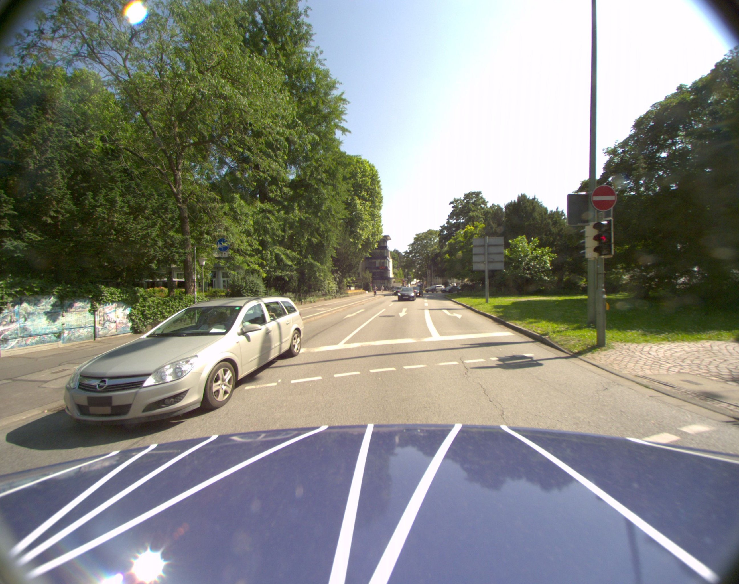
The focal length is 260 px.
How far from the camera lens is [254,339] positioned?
4.23 meters

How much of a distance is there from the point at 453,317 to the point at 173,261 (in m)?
12.7

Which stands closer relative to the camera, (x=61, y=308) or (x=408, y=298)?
(x=61, y=308)

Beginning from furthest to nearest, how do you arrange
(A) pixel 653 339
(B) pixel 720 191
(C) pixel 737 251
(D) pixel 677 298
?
1. (D) pixel 677 298
2. (C) pixel 737 251
3. (B) pixel 720 191
4. (A) pixel 653 339

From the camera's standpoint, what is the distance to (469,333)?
31.9 feet

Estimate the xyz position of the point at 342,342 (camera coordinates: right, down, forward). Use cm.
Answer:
(-91, 152, 823)

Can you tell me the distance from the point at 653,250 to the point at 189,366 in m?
17.2

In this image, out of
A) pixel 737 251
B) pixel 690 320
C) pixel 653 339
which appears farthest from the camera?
pixel 737 251

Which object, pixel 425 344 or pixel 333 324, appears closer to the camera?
pixel 425 344

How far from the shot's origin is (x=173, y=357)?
3.53m

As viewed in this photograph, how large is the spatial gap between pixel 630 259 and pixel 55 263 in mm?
22475

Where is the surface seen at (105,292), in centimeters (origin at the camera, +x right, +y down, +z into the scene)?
(-855, -6, 837)

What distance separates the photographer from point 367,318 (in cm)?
1398

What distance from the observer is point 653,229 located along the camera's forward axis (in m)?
12.6

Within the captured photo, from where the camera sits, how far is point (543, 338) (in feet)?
26.0

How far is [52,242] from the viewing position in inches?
320

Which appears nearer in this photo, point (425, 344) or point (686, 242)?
point (425, 344)

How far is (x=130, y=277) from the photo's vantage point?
9534 mm

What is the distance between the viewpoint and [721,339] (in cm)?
649

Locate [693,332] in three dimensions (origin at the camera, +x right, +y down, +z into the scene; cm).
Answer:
(941, 108, 756)

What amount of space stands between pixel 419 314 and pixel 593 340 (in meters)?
9.07

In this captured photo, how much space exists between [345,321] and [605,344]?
9.84 meters

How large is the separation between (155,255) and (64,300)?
8.55 ft
